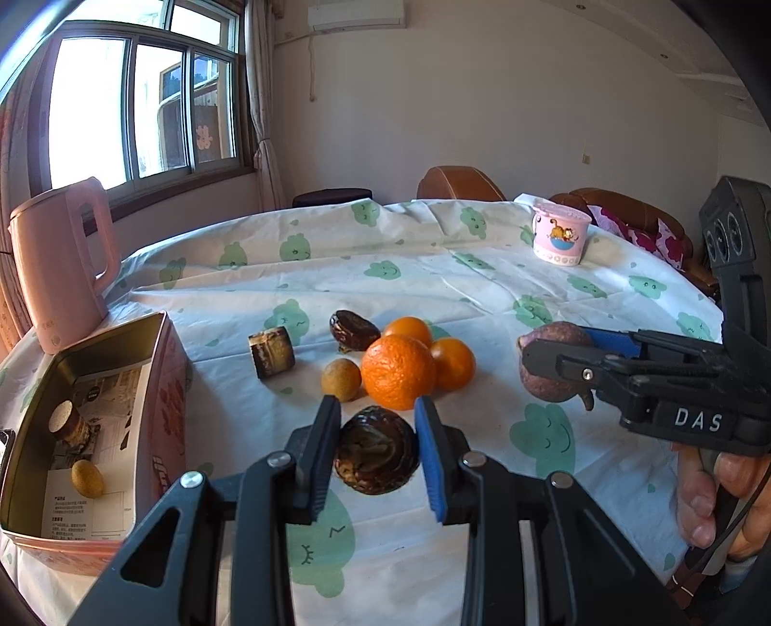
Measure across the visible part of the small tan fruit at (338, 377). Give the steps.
True size ~ 2.5 cm
Edges: (323, 370), (359, 387)
Size in pixels = sqrt((359 - 323)**2 + (387 - 370)**2) = 40 px
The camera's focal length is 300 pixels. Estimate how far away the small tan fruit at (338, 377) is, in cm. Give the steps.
Distance from the camera = focal length * true size / size in pixels = 300 * 2.5 / 40 = 18.8 cm
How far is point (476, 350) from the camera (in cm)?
22.6
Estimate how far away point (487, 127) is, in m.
1.911
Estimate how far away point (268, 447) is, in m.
0.155
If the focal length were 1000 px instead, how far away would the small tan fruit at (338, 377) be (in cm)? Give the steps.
Distance from the camera = focal length * true size / size in pixels = 1000 * 2.5 / 40 = 62.5 cm
